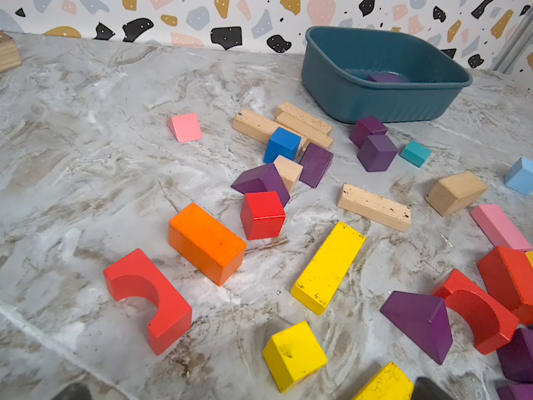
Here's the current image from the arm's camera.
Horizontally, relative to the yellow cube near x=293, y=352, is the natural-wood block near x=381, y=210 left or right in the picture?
right
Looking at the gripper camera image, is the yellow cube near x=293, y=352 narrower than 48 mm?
yes
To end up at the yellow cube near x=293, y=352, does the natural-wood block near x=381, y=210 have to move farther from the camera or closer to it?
closer
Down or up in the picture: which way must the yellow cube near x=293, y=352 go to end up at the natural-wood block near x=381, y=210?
up
